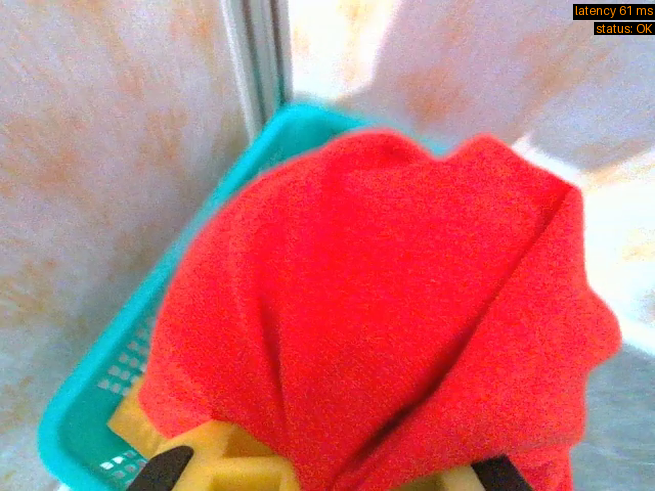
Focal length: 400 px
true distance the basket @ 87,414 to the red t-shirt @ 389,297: 29 centimetres
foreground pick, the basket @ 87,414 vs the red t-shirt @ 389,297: The red t-shirt
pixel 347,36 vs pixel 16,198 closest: Pixel 16,198
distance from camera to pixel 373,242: 9 centimetres
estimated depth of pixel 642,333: 40 centimetres
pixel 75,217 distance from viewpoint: 26 centimetres
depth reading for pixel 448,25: 27 centimetres
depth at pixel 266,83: 37 centimetres
